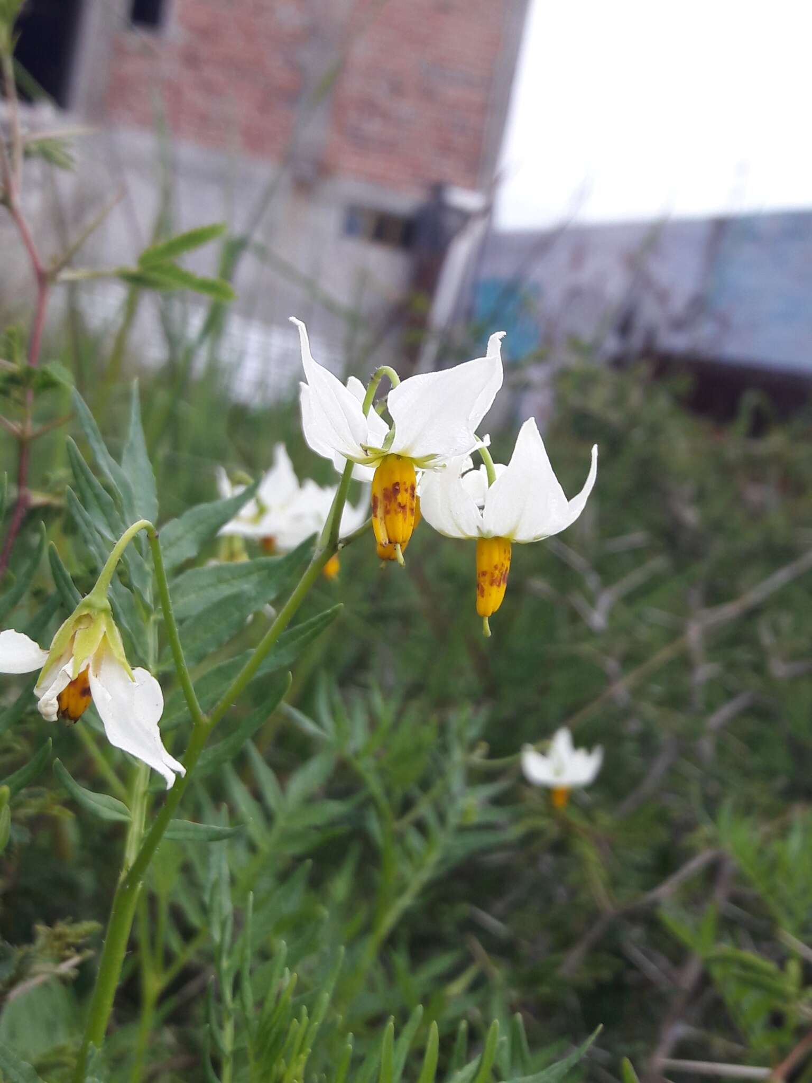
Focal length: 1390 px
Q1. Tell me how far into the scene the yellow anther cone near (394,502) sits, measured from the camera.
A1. about 15.1cm

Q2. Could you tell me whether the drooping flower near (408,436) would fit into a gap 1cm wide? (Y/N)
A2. N

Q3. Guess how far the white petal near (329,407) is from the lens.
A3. about 14.2cm

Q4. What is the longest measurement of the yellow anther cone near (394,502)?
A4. about 1.1cm

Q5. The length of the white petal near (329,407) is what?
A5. about 1.5cm

